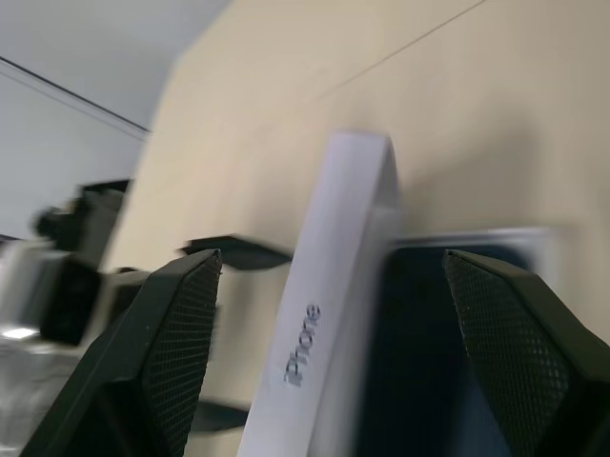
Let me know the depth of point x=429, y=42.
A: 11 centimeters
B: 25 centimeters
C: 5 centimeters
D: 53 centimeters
B
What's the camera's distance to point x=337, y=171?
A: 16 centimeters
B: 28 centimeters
A
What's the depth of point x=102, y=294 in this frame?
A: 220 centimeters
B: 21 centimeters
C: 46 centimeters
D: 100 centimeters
B
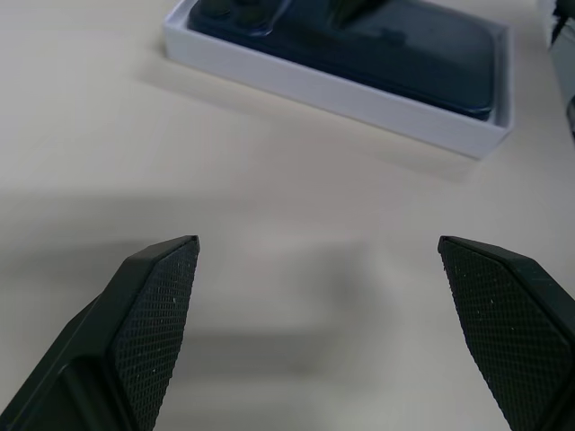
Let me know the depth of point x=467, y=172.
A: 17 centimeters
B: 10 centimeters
A
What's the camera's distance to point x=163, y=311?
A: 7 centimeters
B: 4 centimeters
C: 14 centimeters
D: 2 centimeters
A
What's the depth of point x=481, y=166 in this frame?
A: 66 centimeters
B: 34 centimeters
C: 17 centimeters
C
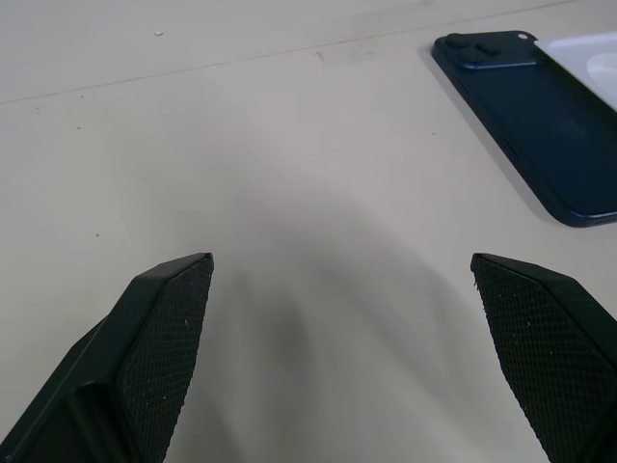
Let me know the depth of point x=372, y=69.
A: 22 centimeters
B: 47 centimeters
A
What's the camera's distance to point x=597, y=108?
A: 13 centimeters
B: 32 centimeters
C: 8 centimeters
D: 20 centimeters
D
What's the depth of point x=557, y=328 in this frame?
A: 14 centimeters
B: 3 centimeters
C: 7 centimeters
C
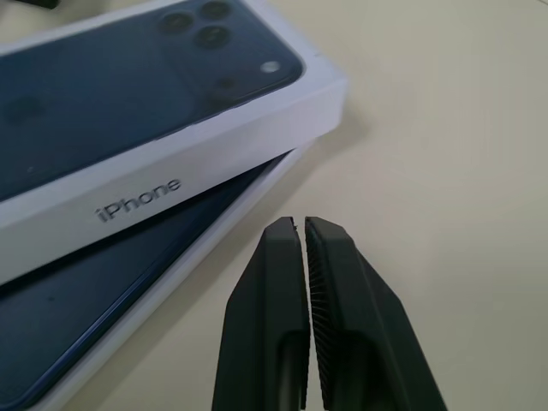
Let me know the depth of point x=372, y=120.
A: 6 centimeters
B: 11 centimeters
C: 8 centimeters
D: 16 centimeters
D
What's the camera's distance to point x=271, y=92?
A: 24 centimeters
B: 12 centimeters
B
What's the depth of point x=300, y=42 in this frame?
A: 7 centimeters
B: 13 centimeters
B
